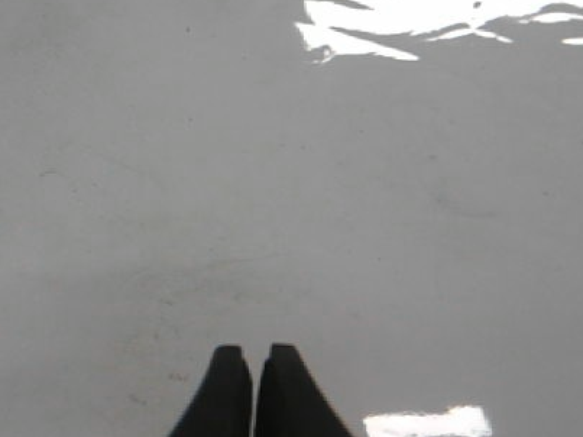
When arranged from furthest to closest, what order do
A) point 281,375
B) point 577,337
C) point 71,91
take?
point 71,91, point 577,337, point 281,375

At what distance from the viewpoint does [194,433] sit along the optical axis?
0.085 meters

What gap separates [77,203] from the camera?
21.0cm

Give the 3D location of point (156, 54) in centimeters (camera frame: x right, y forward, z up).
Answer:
(-4.1, 21.5, 5.0)

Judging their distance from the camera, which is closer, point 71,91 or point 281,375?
point 281,375

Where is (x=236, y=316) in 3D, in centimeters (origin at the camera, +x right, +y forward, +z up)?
(-1.6, 20.2, -2.8)

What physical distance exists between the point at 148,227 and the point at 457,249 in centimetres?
8.8

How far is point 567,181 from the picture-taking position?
20.1 centimetres

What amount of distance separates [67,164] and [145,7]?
54 millimetres

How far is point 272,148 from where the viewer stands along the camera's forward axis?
208mm

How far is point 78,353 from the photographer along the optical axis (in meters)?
0.203

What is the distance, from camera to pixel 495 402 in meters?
0.194

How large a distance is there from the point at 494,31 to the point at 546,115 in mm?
29

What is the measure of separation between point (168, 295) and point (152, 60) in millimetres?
72

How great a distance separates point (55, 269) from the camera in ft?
0.680

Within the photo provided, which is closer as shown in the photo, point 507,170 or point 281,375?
point 281,375

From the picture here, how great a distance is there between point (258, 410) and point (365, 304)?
106 mm

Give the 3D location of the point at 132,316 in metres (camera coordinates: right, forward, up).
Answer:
(-0.046, 0.204, -0.028)

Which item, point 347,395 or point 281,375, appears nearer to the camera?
point 281,375

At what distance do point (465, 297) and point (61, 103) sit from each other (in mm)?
131

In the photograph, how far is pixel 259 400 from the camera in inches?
3.86

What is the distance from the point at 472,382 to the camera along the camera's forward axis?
195 millimetres

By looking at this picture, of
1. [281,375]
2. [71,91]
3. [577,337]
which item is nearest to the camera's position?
[281,375]
